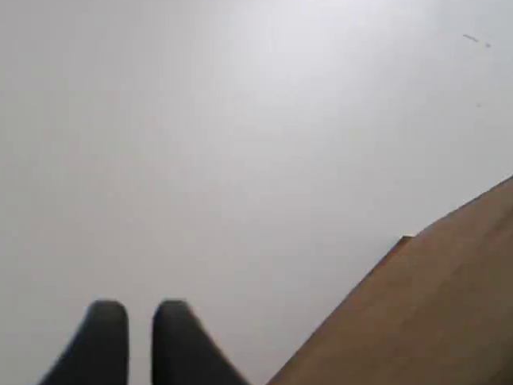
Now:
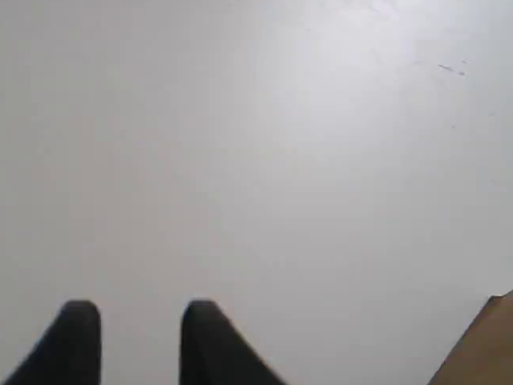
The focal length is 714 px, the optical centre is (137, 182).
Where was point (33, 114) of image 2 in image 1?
[2, 62]
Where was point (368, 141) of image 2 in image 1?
[388, 116]
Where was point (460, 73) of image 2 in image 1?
[486, 44]
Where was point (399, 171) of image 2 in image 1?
[421, 151]
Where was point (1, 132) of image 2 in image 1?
out of view
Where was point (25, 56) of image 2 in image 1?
out of view
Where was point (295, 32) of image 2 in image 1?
out of view
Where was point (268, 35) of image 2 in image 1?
out of view
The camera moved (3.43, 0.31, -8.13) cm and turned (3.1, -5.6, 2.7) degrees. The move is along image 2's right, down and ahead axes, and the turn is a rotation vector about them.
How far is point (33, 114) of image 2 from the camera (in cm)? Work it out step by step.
Match in image 1: (2, 62)
Lens distortion: small
Corrected for the turn = (2, 62) rotated by (-3.1, 5.6, -2.7) degrees = (69, 108)
Parallax in x = 69 − 33 = 36 px
Pixels from centre = 69 − 137 = -68 px
Depth = (focal length × move right − pixels from centre × move ahead) ÷ parallax = (714 × 3.43 − (-68) × (-8.13)) ÷ 36 = (2449.02 − 552.84) ÷ 36 = 1896.18 ÷ 36 = 52.7 cm
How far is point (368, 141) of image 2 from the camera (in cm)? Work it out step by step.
Match in image 1: (388, 116)
Lens distortion: small
Corrected for the turn = (388, 116) rotated by (-3.1, 5.6, -2.7) degrees = (466, 139)
Parallax in x = 466 − 368 = 98 px
Pixels from centre = 466 − 137 = 329 px
Depth = (focal length × move right − pixels from centre × move ahead) ÷ parallax = (714 × 3.43 − 329 × (-8.13)) ÷ 98 = (2449.02 − (-2674.77)) ÷ 98 = 5123.79 ÷ 98 = 52.3 cm
